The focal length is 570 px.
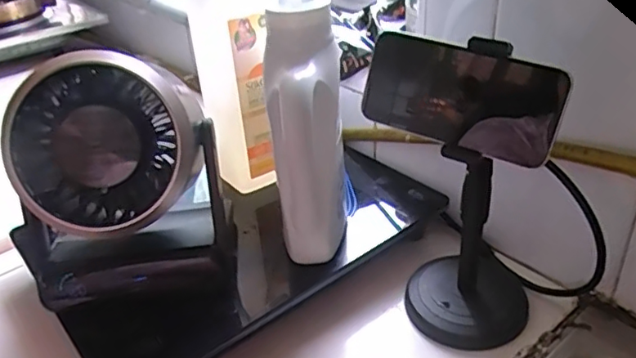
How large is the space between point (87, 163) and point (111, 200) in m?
0.040

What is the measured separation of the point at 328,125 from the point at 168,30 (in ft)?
2.587

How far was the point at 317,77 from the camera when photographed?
45.9cm

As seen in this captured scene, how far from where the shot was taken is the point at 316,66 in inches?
18.32

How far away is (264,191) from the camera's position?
64.5 cm

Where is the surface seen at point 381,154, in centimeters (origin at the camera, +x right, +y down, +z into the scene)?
(7.8, -3.0, 69.9)

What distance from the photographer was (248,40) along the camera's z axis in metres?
0.549

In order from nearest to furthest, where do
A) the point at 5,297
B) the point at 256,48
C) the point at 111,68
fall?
the point at 111,68, the point at 256,48, the point at 5,297

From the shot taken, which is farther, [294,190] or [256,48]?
[256,48]

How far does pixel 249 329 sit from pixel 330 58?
0.775ft

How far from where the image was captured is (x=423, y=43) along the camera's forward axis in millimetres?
412

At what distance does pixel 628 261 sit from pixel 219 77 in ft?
1.442

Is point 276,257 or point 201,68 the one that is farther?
point 276,257

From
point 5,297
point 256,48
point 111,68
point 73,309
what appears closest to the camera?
point 111,68

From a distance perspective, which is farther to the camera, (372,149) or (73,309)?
(372,149)

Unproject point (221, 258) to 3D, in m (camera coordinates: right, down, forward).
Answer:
(-0.086, 0.072, 0.507)

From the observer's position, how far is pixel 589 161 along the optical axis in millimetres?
446

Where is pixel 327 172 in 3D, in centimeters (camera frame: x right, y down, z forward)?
(0.8, -0.5, 47.9)

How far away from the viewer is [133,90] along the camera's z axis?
1.525 feet

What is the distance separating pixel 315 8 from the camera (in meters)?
0.469

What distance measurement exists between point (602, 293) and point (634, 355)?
0.063 metres

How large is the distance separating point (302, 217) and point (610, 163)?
24.9 centimetres

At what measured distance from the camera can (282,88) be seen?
0.447 meters
